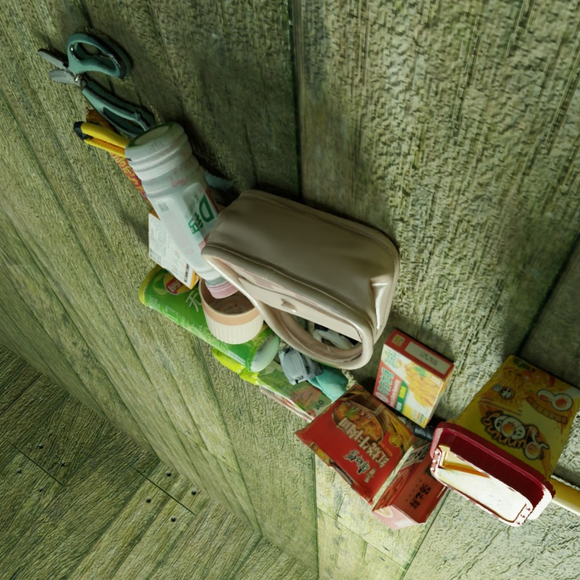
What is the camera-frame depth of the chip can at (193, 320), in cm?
110.9
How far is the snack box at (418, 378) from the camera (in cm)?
89.5
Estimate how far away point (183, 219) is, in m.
0.794
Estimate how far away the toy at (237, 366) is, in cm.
127.3
